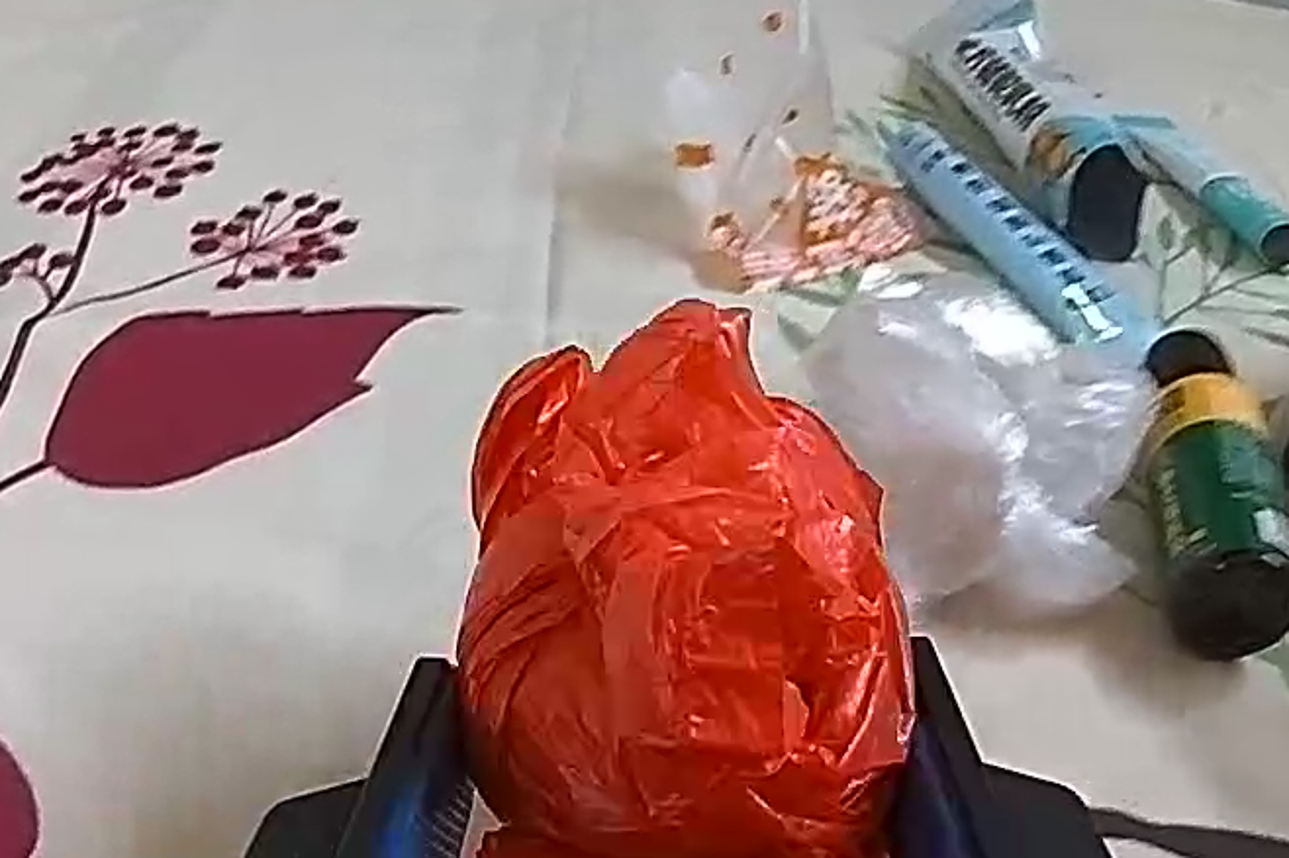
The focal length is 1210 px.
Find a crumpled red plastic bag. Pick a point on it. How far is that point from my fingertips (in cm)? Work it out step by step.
Where the fingertips would meet: at (665, 704), depth ≈ 13.1 cm
Crumpled red plastic bag: at (694, 625), depth ≈ 9.4 cm
Forward = object depth - fingertip depth = 9.4 - 13.1 = -3.7 cm
Right of the fingertips ≈ 0.2 cm
Down from the fingertips ≈ -1.6 cm
Total distance = sqrt(forward^2 + right^2 + down^2) = sqrt((-3.7)^2 + 0.2^2 + (-1.6)^2) = 4.0 cm
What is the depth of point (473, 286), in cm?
25.5
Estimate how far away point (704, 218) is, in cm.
27.0
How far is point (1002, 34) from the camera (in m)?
0.335
